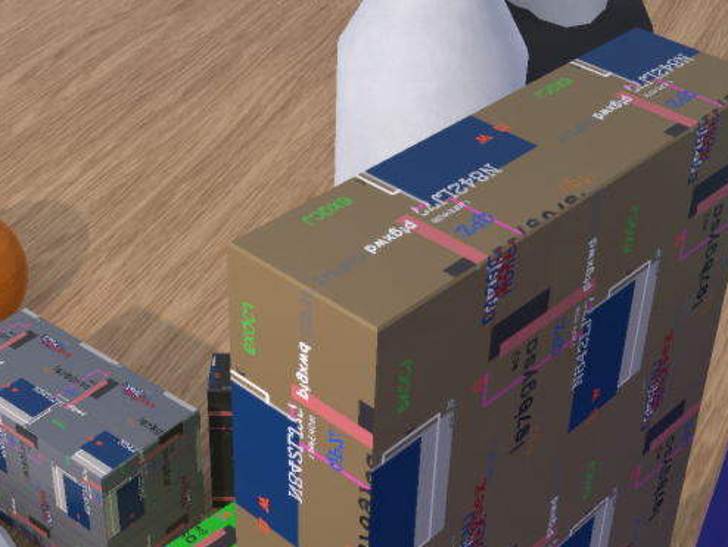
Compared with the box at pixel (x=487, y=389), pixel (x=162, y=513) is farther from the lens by 268 millimetres.
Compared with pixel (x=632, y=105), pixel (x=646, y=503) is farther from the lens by 103 millimetres.
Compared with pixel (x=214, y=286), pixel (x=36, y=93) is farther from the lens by 202 millimetres.
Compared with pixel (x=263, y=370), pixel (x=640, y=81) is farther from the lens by 71 millimetres.
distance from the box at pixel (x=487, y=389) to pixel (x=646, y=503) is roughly 173 millimetres
